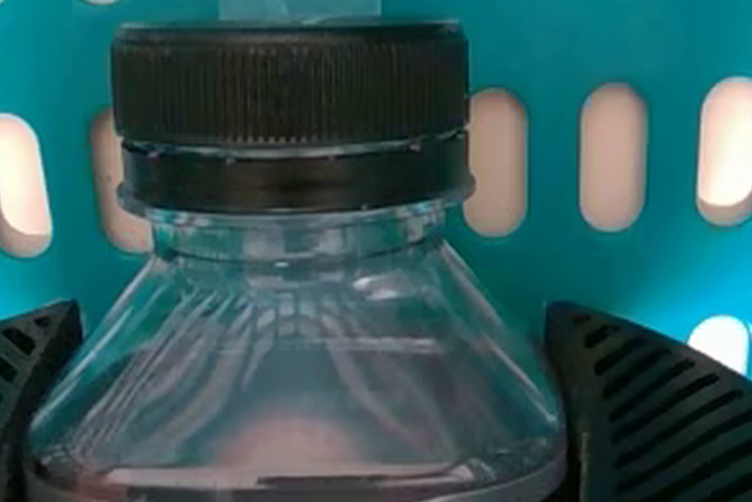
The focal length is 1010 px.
longest extent of the black ribbed cap (millimetres) = 37
the black ribbed cap est. width (millimetres) = 18
the black ribbed cap camera range (millimetres) = 99
